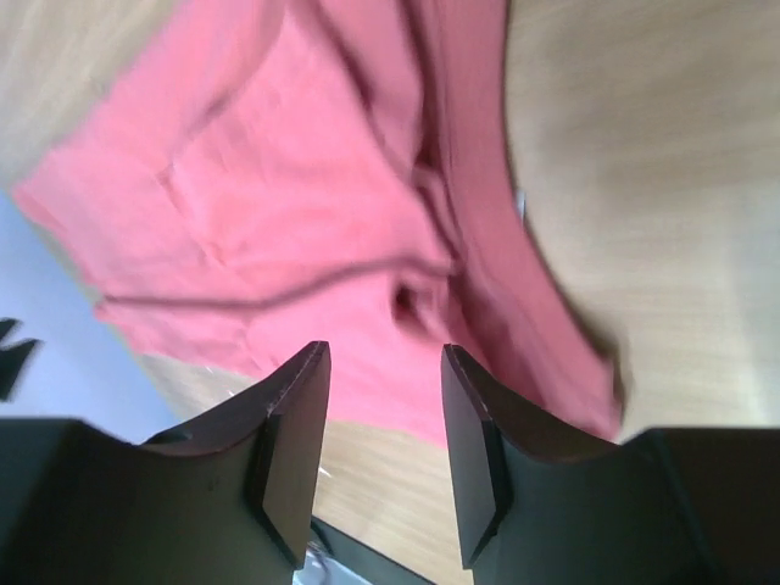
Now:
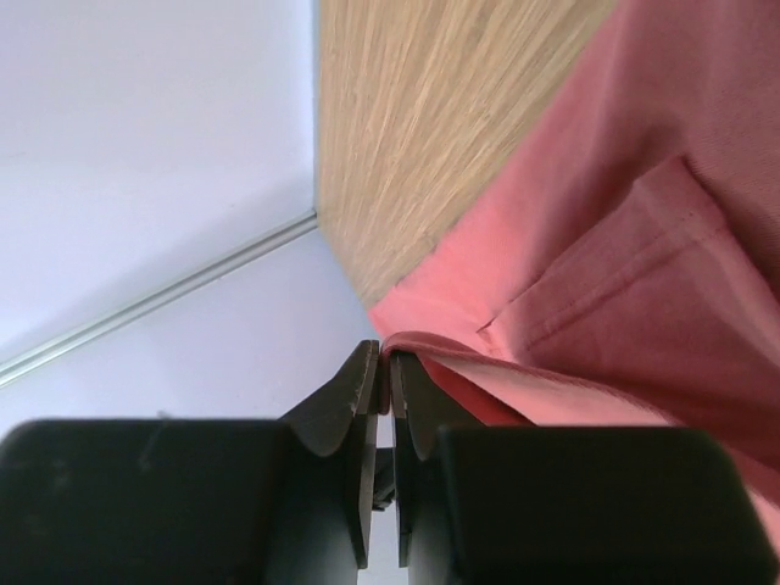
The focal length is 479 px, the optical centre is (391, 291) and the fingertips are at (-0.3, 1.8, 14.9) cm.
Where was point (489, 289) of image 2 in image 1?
[170, 132]
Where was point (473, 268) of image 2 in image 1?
[153, 111]
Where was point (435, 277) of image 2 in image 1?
[108, 128]
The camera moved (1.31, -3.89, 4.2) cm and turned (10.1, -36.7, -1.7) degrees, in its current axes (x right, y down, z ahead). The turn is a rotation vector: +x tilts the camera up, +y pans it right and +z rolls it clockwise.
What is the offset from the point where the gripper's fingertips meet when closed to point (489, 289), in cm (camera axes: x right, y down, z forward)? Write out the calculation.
Same point in image 1: (170, 132)
Lens distortion: small
Corrected for the turn = (170, 132) rotated by (-10.1, 36.7, 1.7) degrees = (498, 230)
Parallax in y = 230 - 289 = -59 px
Pixels from centre = 230 - 291 = -61 px
Depth = (focal length * move down - pixels from centre * move ahead) / parallax = (479 * (-3.89) - (-61) * 4.2) / (-59) = (-1863.31 - (-256.2)) / (-59) = -1607.11 / (-59) = 27.2 cm
Right of the camera = (x - centre x) * depth / focal length = (489 - 391) * 27.2 / 479 = 5.6 cm
Down from the camera = (y - centre y) * depth / focal length = (289 - 291) * 27.2 / 479 = -0.1 cm
Offset = (right, down, depth) - fingertips = (5.6, -0.1, 27.2) - (-0.3, 1.8, 14.9) = (5.9, -1.9, 12.3) cm
Would the fingertips close on that exact spot? no
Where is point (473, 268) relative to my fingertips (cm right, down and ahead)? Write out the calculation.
Same point in image 1: (153, 111)
Lens distortion: small
Corrected for the turn = (153, 111) rotated by (-10.1, 36.7, 1.7) degrees = (485, 214)
Parallax in y = 214 - 268 = -54 px
Pixels from centre = 214 - 291 = -77 px
Depth = (focal length * move down - pixels from centre * move ahead) / parallax = (479 * (-3.89) - (-77) * 4.2) / (-54) = (-1863.31 - (-323.4)) / (-54) = -1539.91 / (-54) = 28.5 cm
Right of the camera = (x - centre x) * depth / focal length = (473 - 391) * 28.5 / 479 = 4.9 cm
Down from the camera = (y - centre y) * depth / focal length = (268 - 291) * 28.5 / 479 = -1.4 cm
Offset = (right, down, depth) - fingertips = (4.9, -1.4, 28.5) - (-0.3, 1.8, 14.9) = (5.2, -3.2, 13.6) cm
Would the fingertips close on that exact spot? no
